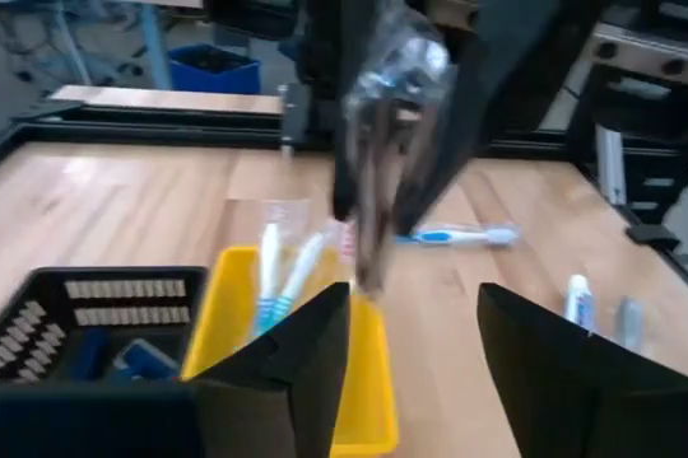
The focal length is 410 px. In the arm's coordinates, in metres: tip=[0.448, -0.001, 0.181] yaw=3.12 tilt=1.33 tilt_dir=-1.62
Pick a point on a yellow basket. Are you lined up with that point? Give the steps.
Yellow basket: at (368, 382)
Where the gripper would land if it went straight down: (417, 305)
Offset right in the picture: about -0.003 m
Offset up in the picture: about 0.090 m (measured in the arm's xy plane; from this camera angle, the point appears below the landing spot)
Picture right, in the arm's axes = (cos(yaw), sin(yaw)) = (cos(3.12), sin(3.12)) = (-1.000, 0.022)
Picture up, in the arm's axes = (-sin(yaw), cos(yaw)) = (-0.022, -1.000)
Move = offset right * picture right + offset up * picture up = -0.003 * (-1.000, 0.022) + 0.090 * (-0.022, -1.000) = (0.001, -0.090) m
Goal = tip + move = (0.448, -0.001) + (0.001, -0.090) = (0.449, -0.091) m
Distance to move = sqrt(0.001^2 + (-0.090)^2) = 0.090 m
Lined up (within 0.02 m)? 0.090 >= 0.02, so no
